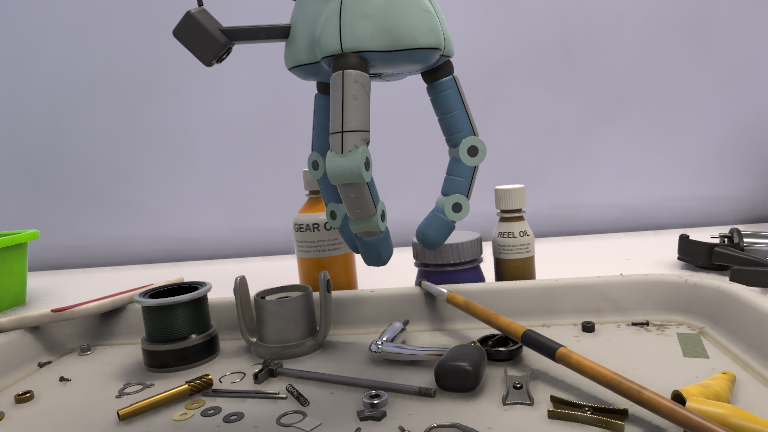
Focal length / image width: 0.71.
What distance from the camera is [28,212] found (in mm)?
732

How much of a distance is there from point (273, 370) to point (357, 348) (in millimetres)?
56

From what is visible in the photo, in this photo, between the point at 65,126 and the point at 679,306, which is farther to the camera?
the point at 65,126

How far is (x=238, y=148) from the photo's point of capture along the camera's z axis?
26.93 inches

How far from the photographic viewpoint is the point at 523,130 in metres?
0.638

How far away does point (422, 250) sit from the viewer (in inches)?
15.79

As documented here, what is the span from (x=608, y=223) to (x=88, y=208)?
65.5 centimetres

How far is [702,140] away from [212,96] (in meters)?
0.576

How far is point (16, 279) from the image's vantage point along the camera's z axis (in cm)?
53.2

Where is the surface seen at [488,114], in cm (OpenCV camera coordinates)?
(12.2, -11.8, 64.1)

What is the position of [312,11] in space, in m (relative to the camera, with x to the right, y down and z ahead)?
(-0.036, -0.104, 0.279)

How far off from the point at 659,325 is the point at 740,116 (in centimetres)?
40.3

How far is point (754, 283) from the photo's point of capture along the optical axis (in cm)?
38.0

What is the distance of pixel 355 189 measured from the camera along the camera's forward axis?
0.865 ft

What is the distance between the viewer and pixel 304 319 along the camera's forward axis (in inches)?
13.16

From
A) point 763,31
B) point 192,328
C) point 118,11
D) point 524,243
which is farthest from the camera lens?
point 118,11

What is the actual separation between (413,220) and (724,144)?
1.178ft

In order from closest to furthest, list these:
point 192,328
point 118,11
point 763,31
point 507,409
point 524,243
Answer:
point 507,409 < point 192,328 < point 524,243 < point 763,31 < point 118,11

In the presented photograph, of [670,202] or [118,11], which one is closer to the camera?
[670,202]

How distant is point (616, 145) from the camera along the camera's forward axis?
2.059 ft

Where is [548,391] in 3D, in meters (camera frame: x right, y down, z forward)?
(0.077, 0.082, 0.257)

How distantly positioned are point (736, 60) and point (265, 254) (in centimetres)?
58.7
